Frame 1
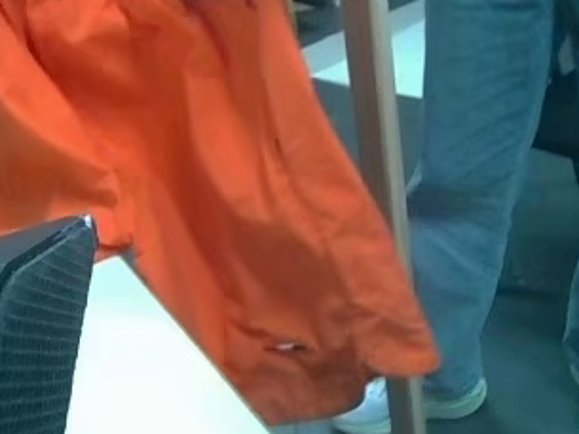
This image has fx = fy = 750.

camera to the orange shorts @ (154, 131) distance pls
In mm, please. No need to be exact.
499 millimetres or so.
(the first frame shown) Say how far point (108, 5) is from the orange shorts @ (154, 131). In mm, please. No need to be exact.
About 87 millimetres apart.
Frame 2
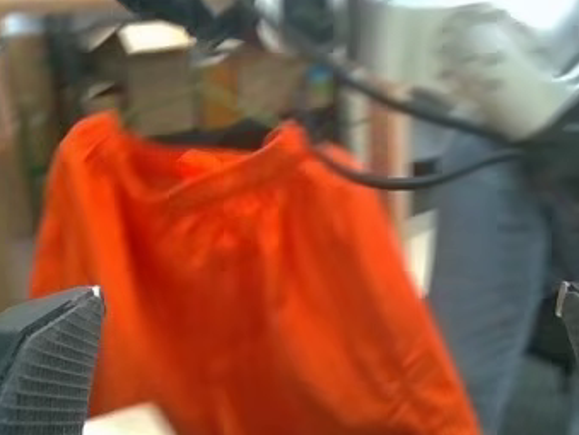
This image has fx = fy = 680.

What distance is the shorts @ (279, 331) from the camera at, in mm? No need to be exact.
531 millimetres, roughly.
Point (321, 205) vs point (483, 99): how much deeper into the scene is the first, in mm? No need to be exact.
Depth difference is 206 millimetres.
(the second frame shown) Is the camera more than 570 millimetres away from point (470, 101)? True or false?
false
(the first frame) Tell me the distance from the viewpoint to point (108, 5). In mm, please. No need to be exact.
Looks like 465 millimetres.
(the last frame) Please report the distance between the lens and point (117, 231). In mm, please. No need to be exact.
531 millimetres, roughly.
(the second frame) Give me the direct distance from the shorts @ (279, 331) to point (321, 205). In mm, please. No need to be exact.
Around 107 millimetres, point to point.
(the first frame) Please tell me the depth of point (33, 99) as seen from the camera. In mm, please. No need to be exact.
I'd estimate 454 millimetres.
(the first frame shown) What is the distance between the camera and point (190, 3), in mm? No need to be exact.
Roughly 464 millimetres.
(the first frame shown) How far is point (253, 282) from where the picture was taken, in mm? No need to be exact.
Roughly 519 millimetres from the viewpoint.
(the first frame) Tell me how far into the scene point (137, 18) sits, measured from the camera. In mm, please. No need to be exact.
It's 466 millimetres away.
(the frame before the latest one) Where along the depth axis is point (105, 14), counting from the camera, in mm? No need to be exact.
Estimated at 463 millimetres.
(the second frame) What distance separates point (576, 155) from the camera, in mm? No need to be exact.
About 299 millimetres.
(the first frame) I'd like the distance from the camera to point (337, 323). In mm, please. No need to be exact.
501 millimetres, roughly.
